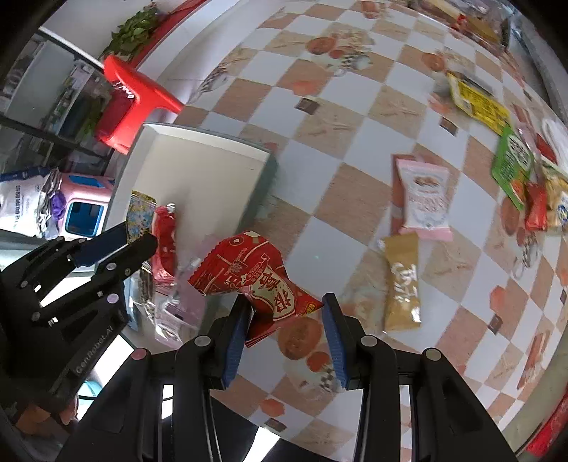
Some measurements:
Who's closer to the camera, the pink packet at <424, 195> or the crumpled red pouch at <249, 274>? Depth-wise, of the pink packet at <424, 195> and the crumpled red pouch at <249, 274>, the nearer is the crumpled red pouch.
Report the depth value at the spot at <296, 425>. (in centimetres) The spot at <296, 425> has a depth from the camera of 20.0 cm.
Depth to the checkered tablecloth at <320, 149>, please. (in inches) Along the camera's viewing axis, the checkered tablecloth at <320, 149> is 8.4 in out.
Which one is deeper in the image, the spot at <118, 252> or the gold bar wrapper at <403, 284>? Of the gold bar wrapper at <403, 284> and the spot at <118, 252>, the more remote from the camera is the gold bar wrapper at <403, 284>.
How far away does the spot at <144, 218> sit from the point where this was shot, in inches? The estimated depth of the spot at <144, 218> from the camera is 5.7 in.
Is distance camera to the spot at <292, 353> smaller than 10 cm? No
